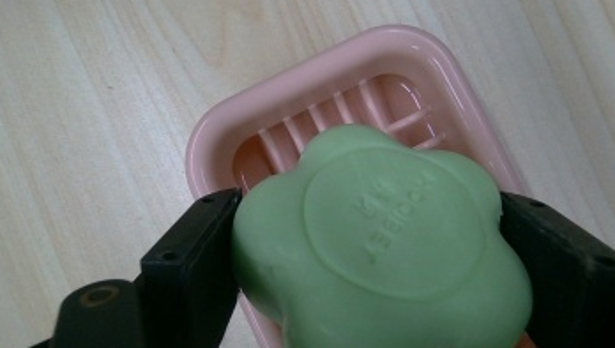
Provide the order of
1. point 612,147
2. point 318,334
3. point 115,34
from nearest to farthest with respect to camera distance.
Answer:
point 318,334 → point 612,147 → point 115,34

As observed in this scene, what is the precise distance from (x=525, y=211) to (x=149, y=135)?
0.433 feet

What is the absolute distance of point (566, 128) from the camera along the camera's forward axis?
13.2cm

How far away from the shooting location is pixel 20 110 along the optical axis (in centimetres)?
16.0

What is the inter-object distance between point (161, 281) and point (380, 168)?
44 millimetres

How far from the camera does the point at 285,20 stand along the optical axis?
0.148m

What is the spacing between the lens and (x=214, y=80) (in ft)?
0.492

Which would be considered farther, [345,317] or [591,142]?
[591,142]

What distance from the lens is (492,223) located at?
0.077m

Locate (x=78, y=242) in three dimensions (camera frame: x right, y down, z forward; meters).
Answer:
(-0.089, 0.027, 0.154)

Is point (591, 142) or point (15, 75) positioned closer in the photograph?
point (591, 142)

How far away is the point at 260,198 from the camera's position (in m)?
0.078

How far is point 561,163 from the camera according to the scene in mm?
131

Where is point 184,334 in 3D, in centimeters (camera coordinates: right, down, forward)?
(-2.1, 2.8, 6.7)

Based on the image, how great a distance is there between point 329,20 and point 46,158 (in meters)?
0.124

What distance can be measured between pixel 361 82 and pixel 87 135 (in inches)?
4.37

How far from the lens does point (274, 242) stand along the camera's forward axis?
0.072 m

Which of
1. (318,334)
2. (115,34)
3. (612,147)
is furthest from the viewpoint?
(115,34)

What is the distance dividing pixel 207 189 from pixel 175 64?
0.212ft

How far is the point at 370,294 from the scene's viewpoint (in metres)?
0.067

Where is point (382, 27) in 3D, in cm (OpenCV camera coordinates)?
(2.2, -4.2, 11.1)

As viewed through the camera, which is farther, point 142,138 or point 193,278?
point 142,138

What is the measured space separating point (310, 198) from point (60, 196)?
127 mm
